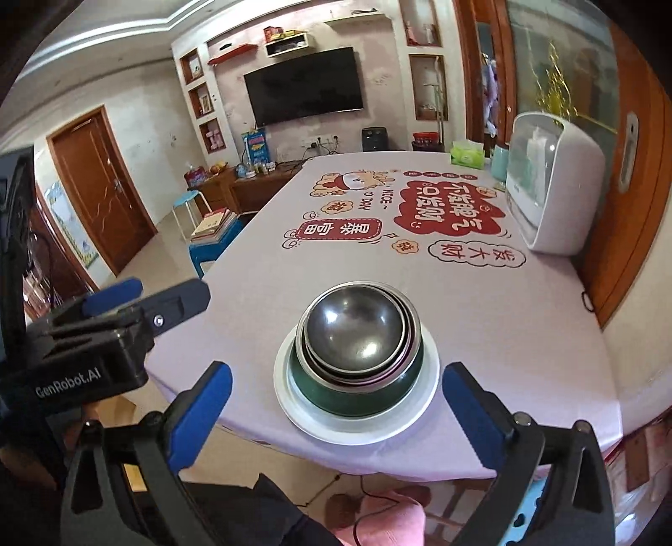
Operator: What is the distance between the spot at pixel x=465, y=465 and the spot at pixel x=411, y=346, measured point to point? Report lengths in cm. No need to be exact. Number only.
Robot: 17
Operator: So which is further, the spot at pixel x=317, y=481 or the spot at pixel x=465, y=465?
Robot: spot at pixel x=317, y=481
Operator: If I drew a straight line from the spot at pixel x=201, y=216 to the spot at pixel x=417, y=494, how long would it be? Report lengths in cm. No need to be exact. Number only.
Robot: 324
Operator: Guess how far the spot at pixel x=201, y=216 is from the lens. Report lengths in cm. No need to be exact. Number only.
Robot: 271
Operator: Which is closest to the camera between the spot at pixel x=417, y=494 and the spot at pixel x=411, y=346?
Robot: spot at pixel x=411, y=346
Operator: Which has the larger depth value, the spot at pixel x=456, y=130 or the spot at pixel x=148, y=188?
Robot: spot at pixel x=148, y=188
